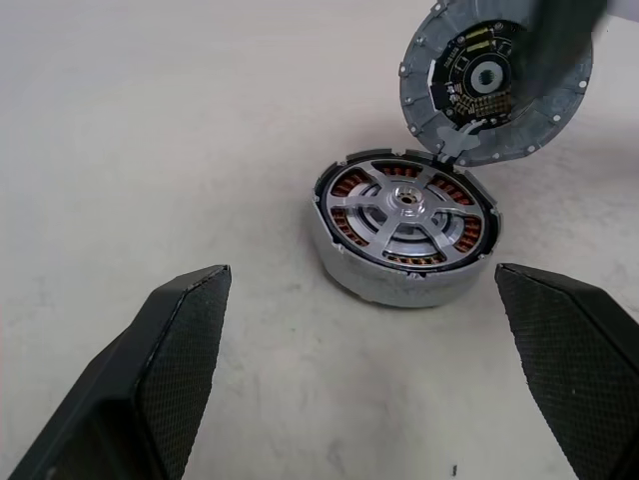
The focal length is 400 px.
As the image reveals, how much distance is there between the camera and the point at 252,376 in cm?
14.7

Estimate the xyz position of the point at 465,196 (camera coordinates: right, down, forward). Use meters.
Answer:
(0.068, -0.021, 0.180)

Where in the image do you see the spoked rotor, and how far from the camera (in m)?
[406, 205], 0.172 m

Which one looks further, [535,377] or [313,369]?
[313,369]

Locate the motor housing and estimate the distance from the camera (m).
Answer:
[404,275], 0.150 m

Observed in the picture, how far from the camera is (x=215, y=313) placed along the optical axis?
9.1 cm

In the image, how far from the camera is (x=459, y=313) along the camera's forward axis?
170 mm

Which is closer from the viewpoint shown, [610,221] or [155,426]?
[155,426]

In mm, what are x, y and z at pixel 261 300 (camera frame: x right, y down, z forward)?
(-25, 25, 170)

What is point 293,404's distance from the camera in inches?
5.53

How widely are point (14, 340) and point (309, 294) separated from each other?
0.378ft

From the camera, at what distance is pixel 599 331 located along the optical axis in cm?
6.6

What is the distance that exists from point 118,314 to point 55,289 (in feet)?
0.105

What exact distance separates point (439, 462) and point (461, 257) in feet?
0.243

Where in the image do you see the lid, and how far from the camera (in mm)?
(468, 95), 170 mm

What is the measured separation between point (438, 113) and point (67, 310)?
17.9 centimetres

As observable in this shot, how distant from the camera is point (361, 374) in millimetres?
150

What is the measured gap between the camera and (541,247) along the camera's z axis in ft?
0.647

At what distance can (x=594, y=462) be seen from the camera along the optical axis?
0.066 meters

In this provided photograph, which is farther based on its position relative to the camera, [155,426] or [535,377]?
[535,377]
